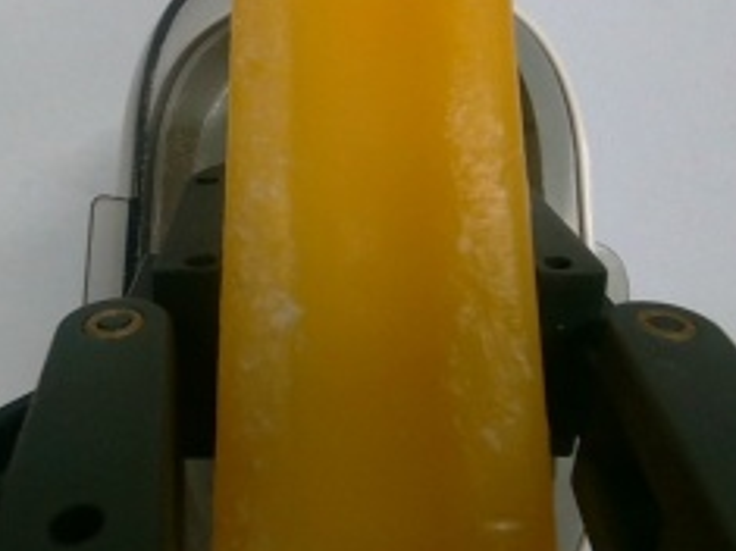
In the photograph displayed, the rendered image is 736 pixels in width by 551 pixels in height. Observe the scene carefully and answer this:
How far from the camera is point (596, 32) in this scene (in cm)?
20.0

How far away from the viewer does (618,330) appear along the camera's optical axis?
2.99 inches

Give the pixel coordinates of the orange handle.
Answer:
[380, 248]

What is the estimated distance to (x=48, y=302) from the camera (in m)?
0.16

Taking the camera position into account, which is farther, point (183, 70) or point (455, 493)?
point (183, 70)

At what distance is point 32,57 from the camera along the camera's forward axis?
165mm

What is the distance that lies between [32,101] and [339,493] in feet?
0.48

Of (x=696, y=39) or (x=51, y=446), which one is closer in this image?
(x=51, y=446)

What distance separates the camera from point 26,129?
0.532ft

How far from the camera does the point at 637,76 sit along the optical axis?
200 millimetres

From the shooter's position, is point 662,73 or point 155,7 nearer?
point 155,7

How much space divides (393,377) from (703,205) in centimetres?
16.6

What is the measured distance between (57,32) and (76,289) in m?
0.07

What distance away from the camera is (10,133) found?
0.16 metres

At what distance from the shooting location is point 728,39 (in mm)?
209

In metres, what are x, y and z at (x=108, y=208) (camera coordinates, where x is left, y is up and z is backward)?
(0.037, 0.009, -0.092)

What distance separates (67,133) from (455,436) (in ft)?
0.46

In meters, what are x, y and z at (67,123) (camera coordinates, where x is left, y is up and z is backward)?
(0.077, 0.039, -0.165)
